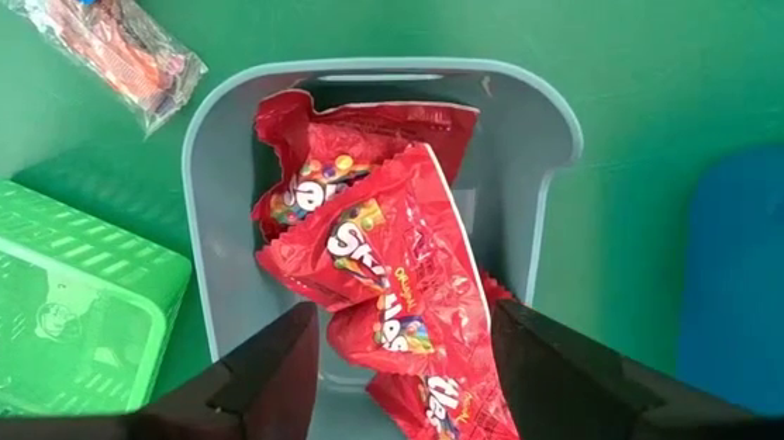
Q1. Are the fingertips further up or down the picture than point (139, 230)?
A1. down

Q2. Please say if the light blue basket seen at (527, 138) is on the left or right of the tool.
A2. right

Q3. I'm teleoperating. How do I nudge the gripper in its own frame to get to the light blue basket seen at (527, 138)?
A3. right by 1.6 inches / up by 1.5 inches / forward by 1.7 inches

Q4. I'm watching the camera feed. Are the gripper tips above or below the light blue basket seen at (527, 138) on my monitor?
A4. below

